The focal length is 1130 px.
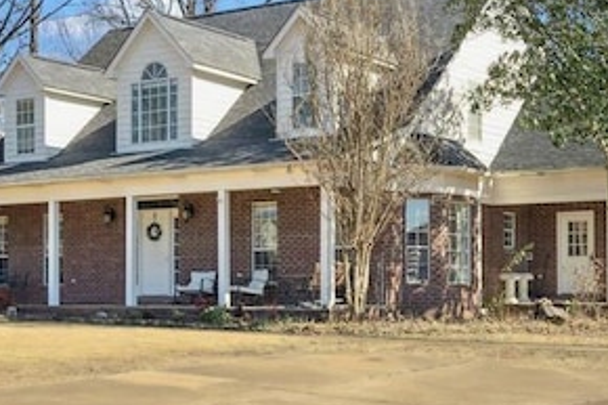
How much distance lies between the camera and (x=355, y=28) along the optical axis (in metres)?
20.3

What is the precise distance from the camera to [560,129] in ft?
68.2

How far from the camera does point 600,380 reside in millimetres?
12254

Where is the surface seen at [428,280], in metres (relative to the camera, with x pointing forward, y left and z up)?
(23.07, -2.54, -1.58)

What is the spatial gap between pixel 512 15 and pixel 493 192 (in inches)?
193

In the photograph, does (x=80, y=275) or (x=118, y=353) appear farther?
(x=80, y=275)

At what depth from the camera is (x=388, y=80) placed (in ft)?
66.7

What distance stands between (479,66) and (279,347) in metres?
10.3

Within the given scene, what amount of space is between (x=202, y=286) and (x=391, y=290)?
435 centimetres

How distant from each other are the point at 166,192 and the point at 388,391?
13.6 metres

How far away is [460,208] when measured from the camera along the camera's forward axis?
23878 mm

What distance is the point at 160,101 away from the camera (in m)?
26.5

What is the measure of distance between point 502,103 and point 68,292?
11.3 metres

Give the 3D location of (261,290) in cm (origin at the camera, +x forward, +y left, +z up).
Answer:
(2332, 85, -177)

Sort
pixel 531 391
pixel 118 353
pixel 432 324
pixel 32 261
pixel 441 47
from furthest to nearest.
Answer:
pixel 32 261
pixel 441 47
pixel 432 324
pixel 118 353
pixel 531 391

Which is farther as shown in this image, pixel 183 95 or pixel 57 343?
pixel 183 95

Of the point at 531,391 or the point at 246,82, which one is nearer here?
the point at 531,391

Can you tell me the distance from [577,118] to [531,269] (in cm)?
618

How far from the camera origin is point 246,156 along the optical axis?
76.6 feet

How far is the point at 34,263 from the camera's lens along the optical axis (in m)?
28.6

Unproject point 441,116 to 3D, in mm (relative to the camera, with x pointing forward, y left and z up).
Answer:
(23080, -2818, 1763)

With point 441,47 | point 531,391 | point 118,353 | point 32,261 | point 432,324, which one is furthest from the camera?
point 32,261

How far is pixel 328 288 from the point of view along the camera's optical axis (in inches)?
857
